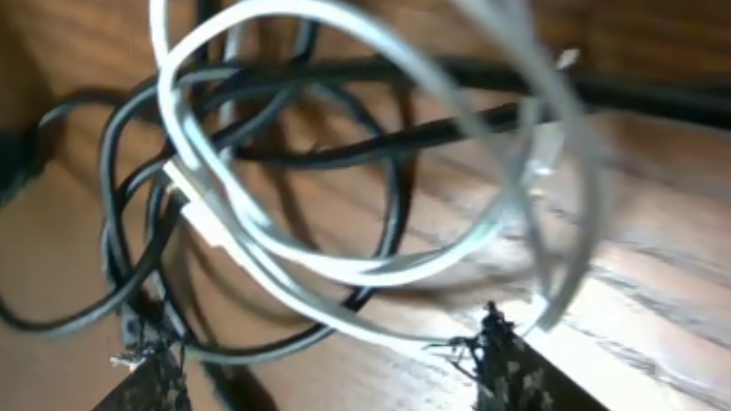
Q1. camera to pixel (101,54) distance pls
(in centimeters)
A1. Somewhere near 19.8 cm.

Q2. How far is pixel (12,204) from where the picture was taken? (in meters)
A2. 0.253 m or so.

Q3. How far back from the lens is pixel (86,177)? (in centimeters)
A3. Pixel (86,177) sits about 22.1 cm away.

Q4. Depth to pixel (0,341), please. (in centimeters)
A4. Around 29.1 cm.

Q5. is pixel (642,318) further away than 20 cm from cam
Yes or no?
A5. no

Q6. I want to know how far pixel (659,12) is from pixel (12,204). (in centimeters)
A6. It's about 25.0 cm.

